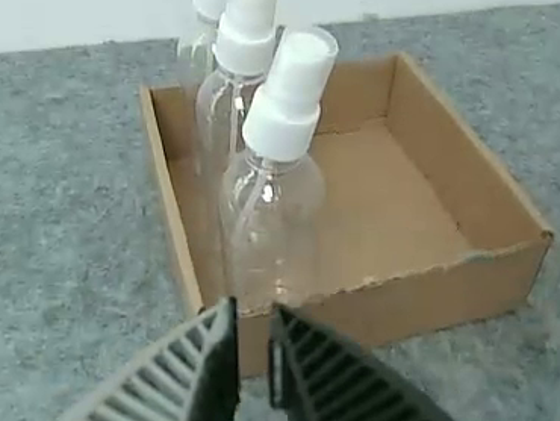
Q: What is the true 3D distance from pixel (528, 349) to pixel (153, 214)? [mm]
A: It comes to 207 millimetres.
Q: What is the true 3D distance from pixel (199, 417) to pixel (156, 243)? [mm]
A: It comes to 269 millimetres.
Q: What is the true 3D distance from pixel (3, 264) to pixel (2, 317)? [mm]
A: It comes to 37 millimetres.
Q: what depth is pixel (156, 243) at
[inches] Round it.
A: Somewhere near 14 inches.
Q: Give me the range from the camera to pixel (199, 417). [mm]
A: About 100 millimetres.
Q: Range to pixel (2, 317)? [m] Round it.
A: Roughly 0.33 metres from the viewpoint.
